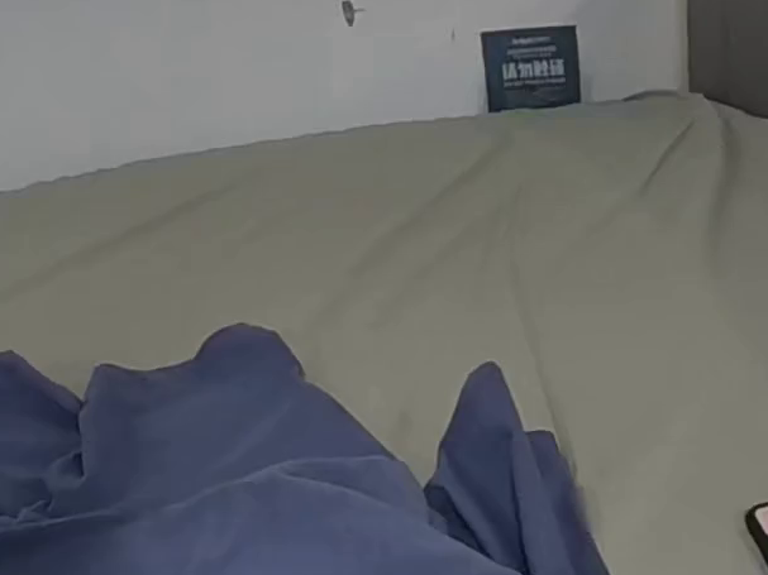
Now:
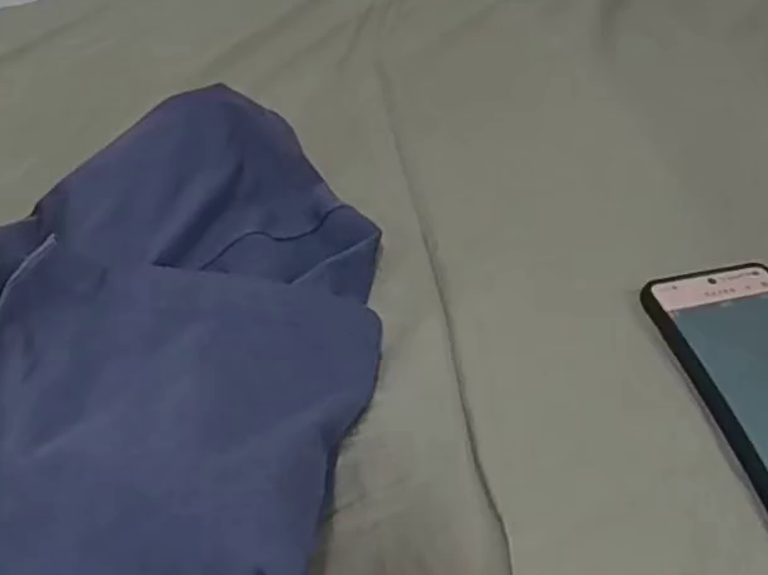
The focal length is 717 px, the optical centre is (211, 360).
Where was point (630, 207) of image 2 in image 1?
[738, 431]
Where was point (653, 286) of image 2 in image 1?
[756, 509]
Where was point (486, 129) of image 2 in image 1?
[613, 349]
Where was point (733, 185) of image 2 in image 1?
out of view
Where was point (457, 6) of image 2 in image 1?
[578, 209]
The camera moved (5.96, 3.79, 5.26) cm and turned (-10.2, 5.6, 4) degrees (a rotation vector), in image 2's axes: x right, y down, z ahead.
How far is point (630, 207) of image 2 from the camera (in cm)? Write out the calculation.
Same point in image 1: (738, 431)
Lens distortion: too large to triangulate
Depth ≈ 34.6 cm
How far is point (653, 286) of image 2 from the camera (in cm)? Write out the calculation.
Same point in image 1: (756, 509)
Lens distortion: too large to triangulate
Depth ≈ 29.7 cm
